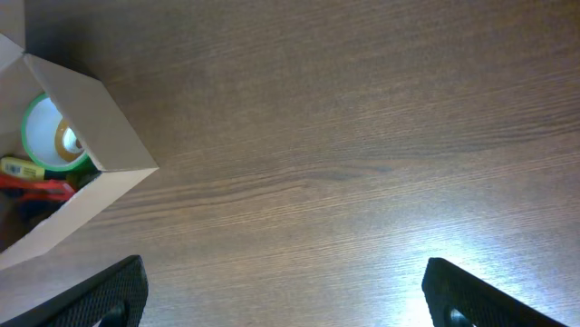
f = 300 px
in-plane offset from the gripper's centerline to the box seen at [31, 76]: 10.4 inches left, 1.1 inches up.
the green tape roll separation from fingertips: 15.1 inches.
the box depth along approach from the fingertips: 9.2 inches.
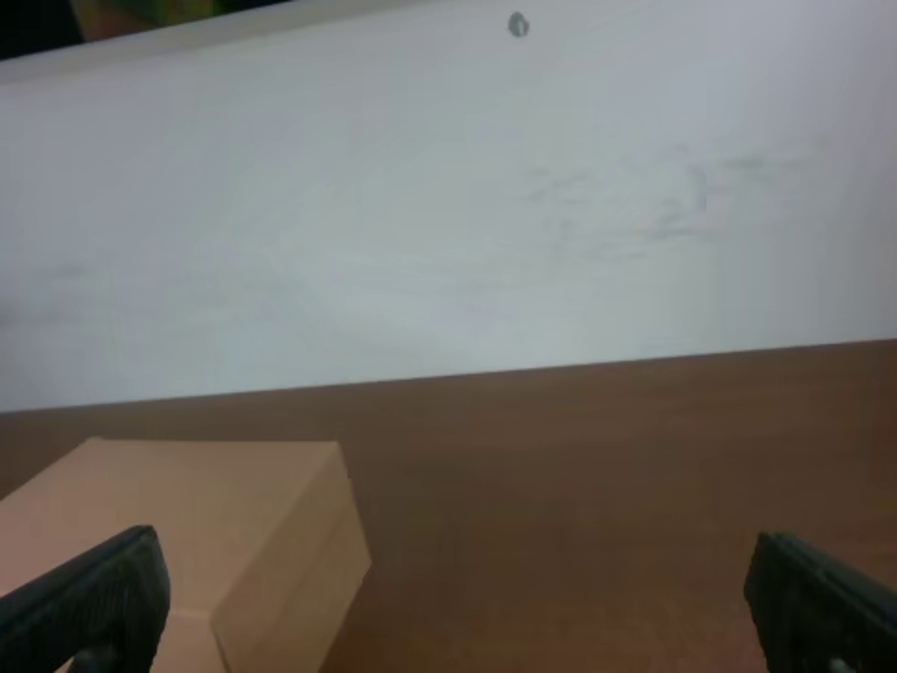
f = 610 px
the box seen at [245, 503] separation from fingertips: 10.6 inches.
